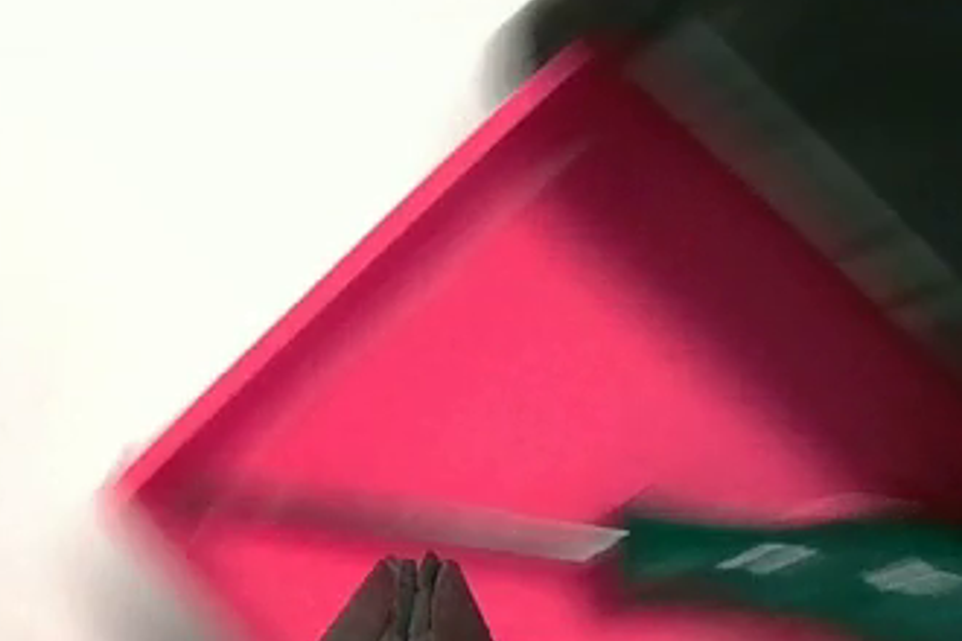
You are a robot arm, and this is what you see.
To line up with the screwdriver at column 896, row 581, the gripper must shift right.
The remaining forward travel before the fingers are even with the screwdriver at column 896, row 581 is 5.2 centimeters.
